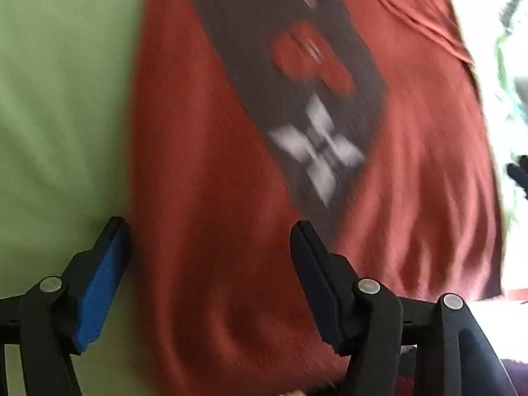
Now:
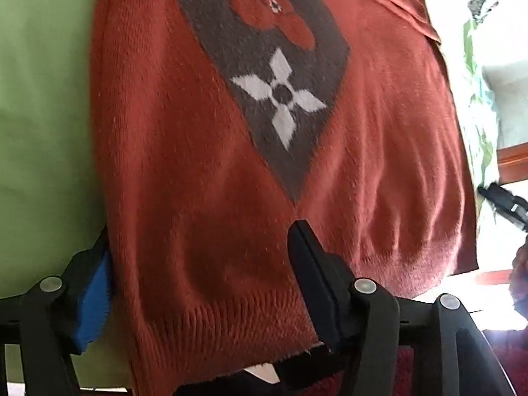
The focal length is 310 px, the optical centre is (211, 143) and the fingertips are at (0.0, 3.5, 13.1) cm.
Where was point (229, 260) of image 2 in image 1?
[263, 309]
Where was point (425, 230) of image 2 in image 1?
[451, 262]
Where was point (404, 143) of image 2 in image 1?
[436, 177]
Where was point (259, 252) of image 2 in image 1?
[292, 302]
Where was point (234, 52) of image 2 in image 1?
[273, 107]
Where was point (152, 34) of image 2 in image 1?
[192, 95]
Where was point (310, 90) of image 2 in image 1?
[346, 136]
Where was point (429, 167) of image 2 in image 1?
[459, 199]
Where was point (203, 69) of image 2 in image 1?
[243, 129]
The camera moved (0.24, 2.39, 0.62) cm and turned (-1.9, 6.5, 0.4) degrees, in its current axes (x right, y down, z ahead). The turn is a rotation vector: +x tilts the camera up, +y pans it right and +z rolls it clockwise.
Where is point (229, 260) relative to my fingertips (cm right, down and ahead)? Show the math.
Same point in image 1: (263, 309)
Lens distortion: too large to triangulate
Estimated depth ≈ 13.2 cm
Right of the camera ≈ 0.8 cm
Down from the camera ≈ 5.2 cm
Offset = (right, down, depth) − fingertips = (0.8, 5.2, 13.2) − (0.0, 3.5, 13.1) = (0.8, 1.7, 0.1) cm
Would the fingertips close on that exact spot? maybe
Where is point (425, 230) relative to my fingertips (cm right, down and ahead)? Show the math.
Same point in image 1: (451, 262)
Lens distortion: too large to triangulate
Estimated depth ≈ 23.8 cm
Right of the camera ≈ 20.6 cm
Down from the camera ≈ 8.5 cm
Offset = (right, down, depth) − fingertips = (20.6, 8.5, 23.8) − (0.0, 3.5, 13.1) = (20.6, 5.0, 10.7) cm
Would the fingertips close on that exact spot? no
